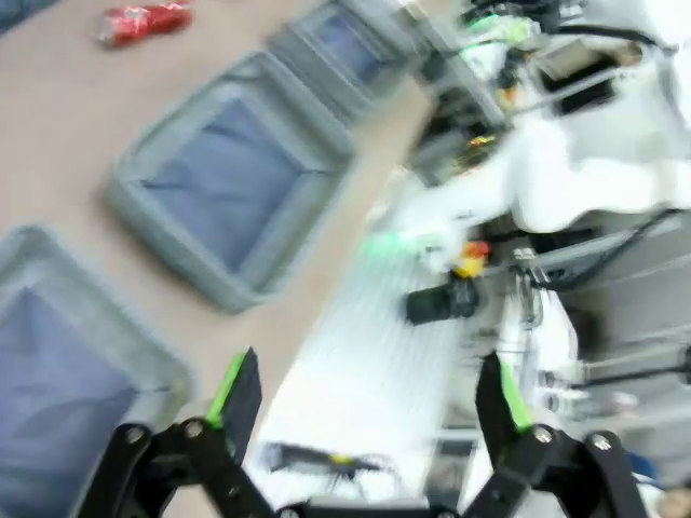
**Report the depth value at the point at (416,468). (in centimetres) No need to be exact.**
About 80 cm from the camera.

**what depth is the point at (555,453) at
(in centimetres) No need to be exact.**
Looks like 9 cm.

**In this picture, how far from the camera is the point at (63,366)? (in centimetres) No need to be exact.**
I'd say 29 cm.

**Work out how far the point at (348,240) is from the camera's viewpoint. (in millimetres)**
Around 605 mm.

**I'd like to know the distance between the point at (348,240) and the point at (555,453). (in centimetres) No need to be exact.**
I get 53 cm.

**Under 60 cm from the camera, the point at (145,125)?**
Yes.

